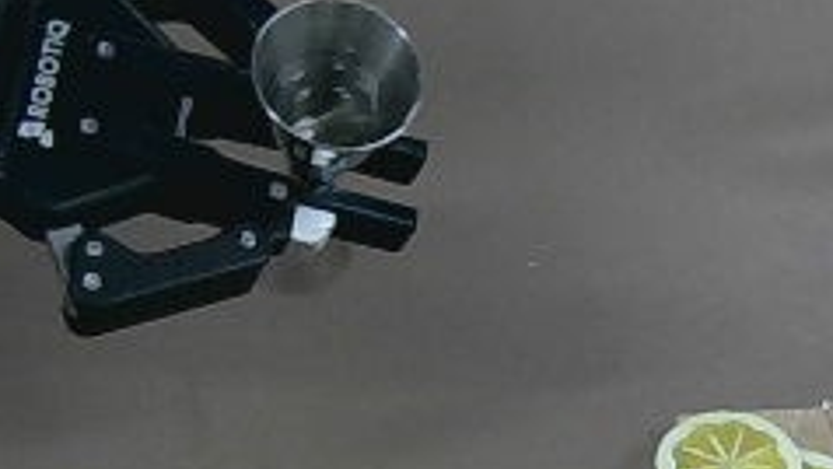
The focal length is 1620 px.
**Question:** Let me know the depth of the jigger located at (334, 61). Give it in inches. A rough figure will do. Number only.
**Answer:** 21

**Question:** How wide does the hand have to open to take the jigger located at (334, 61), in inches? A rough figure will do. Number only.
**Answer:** 2

